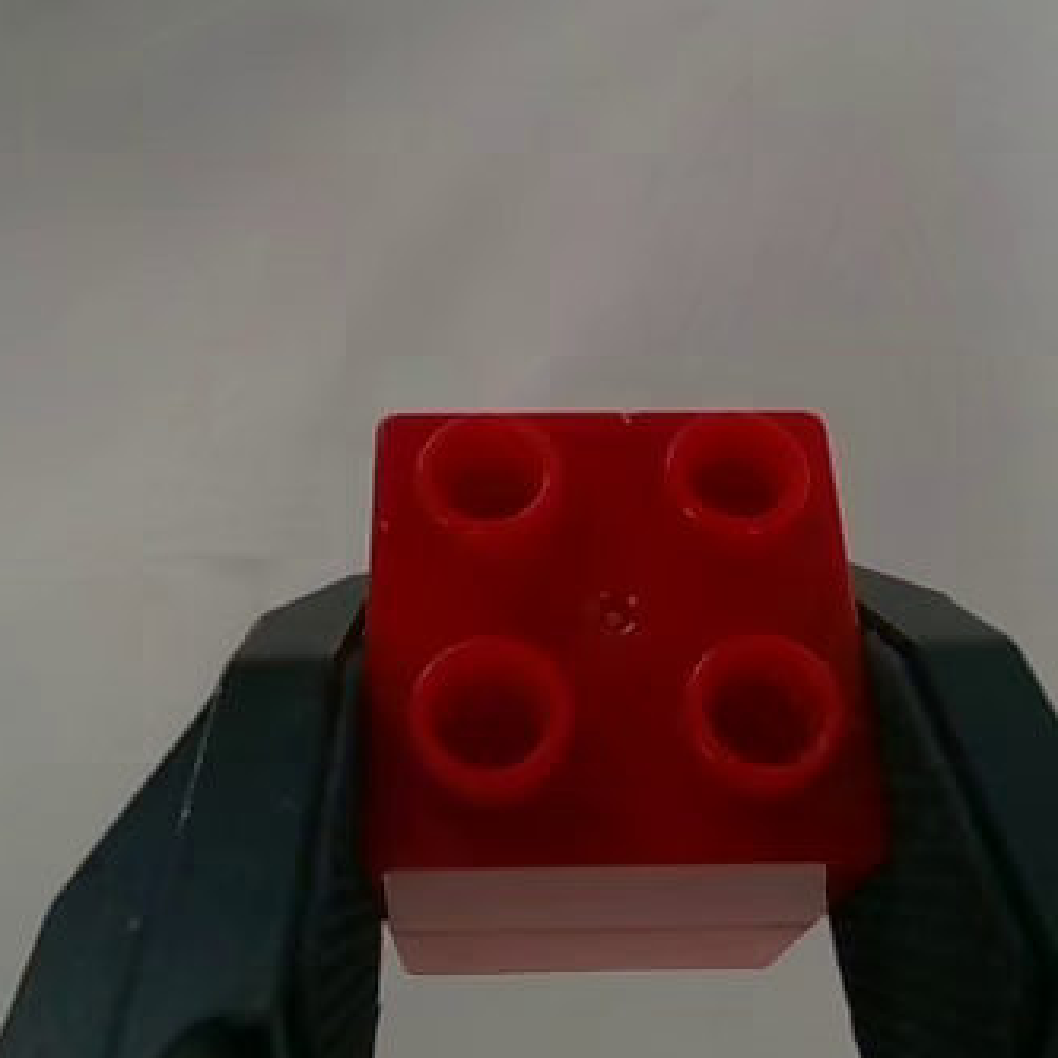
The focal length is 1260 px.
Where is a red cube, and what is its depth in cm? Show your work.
Position in the image: (614, 678)
Edges: (370, 691), (865, 691)
Size in pixels = 865 - 370 = 495 px
True size ≈ 3.1 cm
Depth = focal length * true size / size in pixels = 1260 * 3.1 / 495 = 7.9 cm
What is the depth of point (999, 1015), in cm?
6.1
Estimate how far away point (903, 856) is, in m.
0.07
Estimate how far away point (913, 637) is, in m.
0.08
